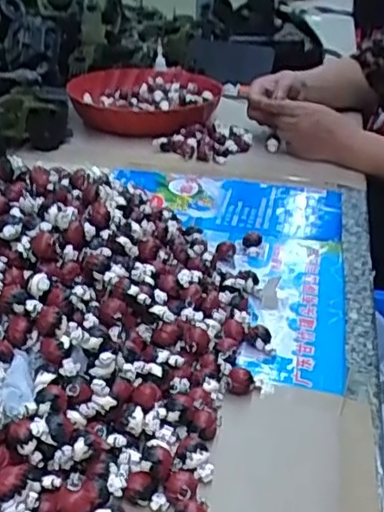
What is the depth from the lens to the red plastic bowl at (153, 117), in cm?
100.7
